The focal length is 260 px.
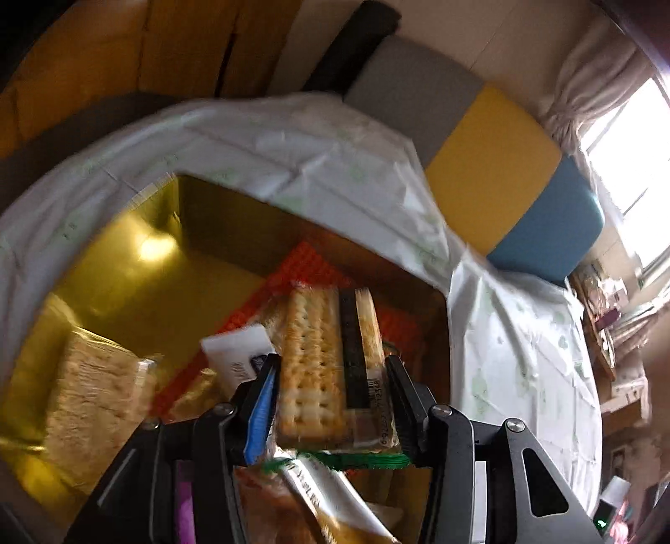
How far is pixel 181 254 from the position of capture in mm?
196

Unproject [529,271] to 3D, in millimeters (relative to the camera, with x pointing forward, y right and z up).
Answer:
(786, 766, 81)

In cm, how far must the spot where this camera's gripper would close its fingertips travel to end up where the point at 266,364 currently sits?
3.9

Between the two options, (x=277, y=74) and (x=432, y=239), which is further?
(x=277, y=74)

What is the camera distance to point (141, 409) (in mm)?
112

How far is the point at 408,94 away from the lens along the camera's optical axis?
2.053ft

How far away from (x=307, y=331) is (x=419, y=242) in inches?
10.32

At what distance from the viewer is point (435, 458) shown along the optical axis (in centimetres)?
6.2

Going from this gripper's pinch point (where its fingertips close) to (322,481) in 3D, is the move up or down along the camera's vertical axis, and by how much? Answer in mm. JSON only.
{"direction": "down", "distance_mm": 63}

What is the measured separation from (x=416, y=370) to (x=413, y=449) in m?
0.14

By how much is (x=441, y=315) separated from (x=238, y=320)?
0.550 ft

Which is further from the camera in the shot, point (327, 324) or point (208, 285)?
point (208, 285)

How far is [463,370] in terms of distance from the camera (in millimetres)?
236

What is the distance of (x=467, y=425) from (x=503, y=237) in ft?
3.08

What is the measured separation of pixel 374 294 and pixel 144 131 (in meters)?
0.42

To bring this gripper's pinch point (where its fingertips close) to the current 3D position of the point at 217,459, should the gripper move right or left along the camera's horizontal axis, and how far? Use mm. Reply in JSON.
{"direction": "left", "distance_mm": 30}

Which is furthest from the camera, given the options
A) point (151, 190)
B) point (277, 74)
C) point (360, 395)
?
point (277, 74)

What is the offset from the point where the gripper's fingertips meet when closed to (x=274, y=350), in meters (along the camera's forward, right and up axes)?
(0.038, -0.039, -0.005)

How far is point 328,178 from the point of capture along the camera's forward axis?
33.1 centimetres

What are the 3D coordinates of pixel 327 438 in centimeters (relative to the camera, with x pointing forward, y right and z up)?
(8.3, -0.2, -5.3)

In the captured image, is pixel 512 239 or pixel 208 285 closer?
pixel 208 285

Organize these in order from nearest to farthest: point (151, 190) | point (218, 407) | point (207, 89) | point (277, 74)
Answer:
point (218, 407) → point (151, 190) → point (207, 89) → point (277, 74)

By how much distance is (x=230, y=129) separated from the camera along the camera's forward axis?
0.33 m

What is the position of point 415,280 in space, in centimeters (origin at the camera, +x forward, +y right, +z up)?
(21.5, 7.1, 1.0)

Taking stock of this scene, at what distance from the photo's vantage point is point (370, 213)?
326 mm

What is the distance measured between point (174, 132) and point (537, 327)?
0.73m

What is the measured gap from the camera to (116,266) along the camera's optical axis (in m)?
0.15
